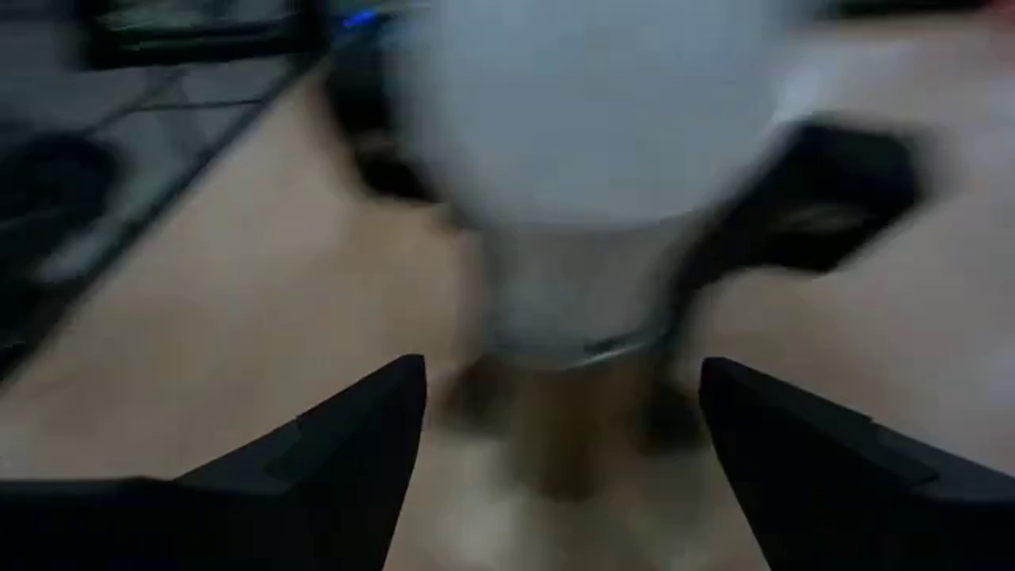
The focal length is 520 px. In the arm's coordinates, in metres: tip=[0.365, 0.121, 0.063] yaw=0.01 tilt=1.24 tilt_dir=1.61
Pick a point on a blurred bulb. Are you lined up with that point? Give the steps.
Blurred bulb: at (587, 143)
Spot straight below the gripper: (559, 374)
Error right in the picture ≈ 0.005 m
Error up in the picture ≈ -0.005 m (measured parallel to the ground, though from here the point appears above the landing spot)
Picture right, in the arm's axes = (cos(yaw), sin(yaw)) = (cos(0.01), sin(0.01)) = (1.000, 0.010)
Picture up, in the arm's axes = (-sin(yaw), cos(yaw)) = (-0.010, 1.000)
Move = error right × picture right + error up × picture up = 0.005 × (1.000, 0.010) + (-0.005) × (-0.010, 1.000) = (0.005, -0.005) m
New position = tip + move = (0.365, 0.121) + (0.005, -0.005) = (0.370, 0.116) m
Length of the move = √(0.005² + (-0.005)²) = 0.007 m
Lined up (within 0.02 m)? 0.007 < 0.02, so yes
